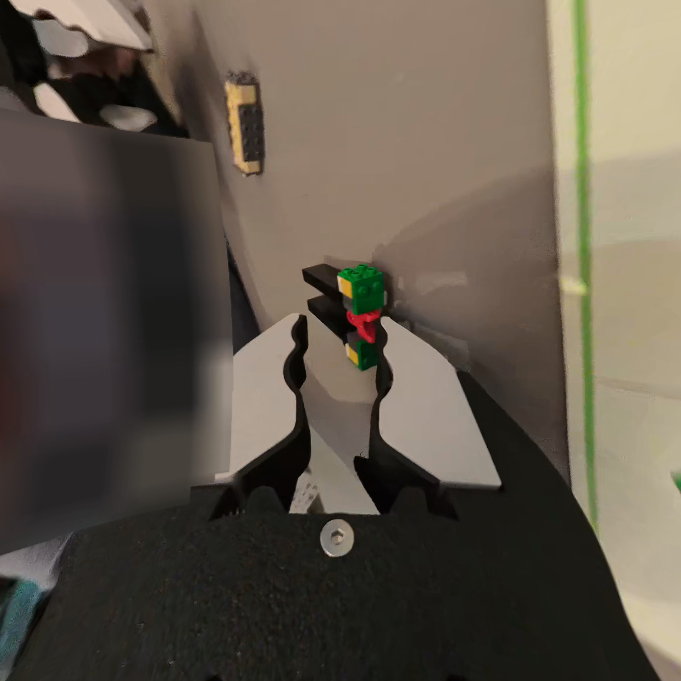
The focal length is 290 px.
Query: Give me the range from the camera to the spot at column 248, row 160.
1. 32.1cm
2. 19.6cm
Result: 2
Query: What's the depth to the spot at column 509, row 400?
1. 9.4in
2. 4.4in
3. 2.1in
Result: 2
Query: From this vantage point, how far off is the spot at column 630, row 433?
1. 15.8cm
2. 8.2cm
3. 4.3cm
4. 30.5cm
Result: 2
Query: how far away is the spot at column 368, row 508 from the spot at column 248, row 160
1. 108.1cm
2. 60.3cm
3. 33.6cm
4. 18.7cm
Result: 3
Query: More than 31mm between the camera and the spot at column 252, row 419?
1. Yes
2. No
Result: 1
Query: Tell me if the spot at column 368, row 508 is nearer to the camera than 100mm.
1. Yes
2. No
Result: 2
